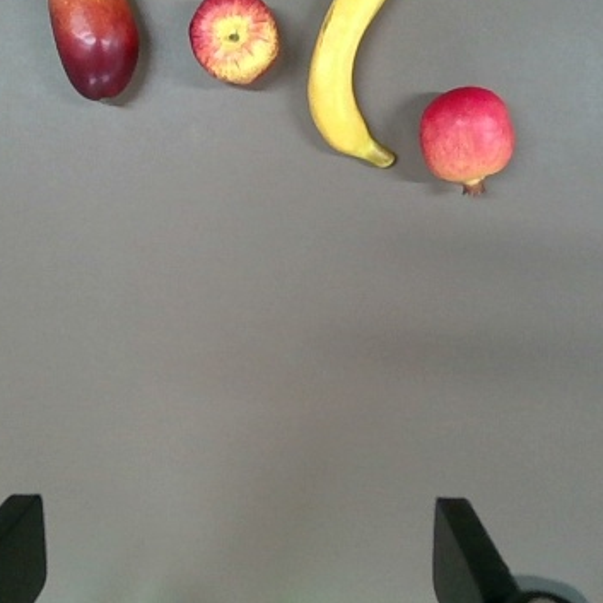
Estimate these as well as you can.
Question: How should I move, left or right, to get my gripper in line with the apple at x=234, y=31?
Answer: Left.

Question: What is the depth gap between the gripper fingertips and the apple at x=234, y=31, along the approach direction only, in centimeters?
Answer: 36.9cm.

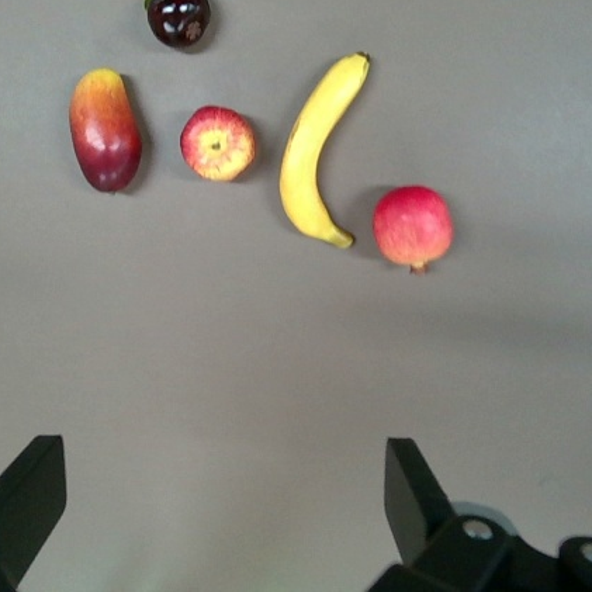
Question: How should I move, left or right, to get my gripper in line with the apple at x=218, y=145?
Answer: Left.

Question: What is the depth gap between the gripper fingertips and the banana, along the approach direction only, in centimeters?
Answer: 37.6cm.

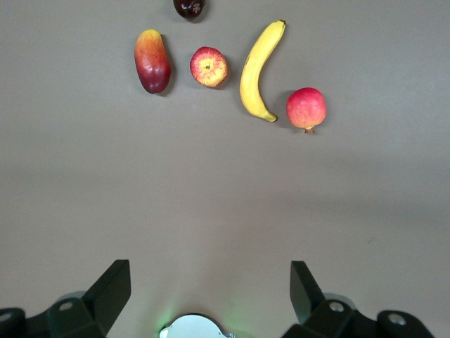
Question: How should I move, left or right, to get my gripper in line with the apple at x=208, y=63?
Answer: Left.

Question: What is the depth gap between the gripper fingertips and the pomegranate at x=305, y=105, along the approach direction only, in centimeters?
Answer: 35.3cm.

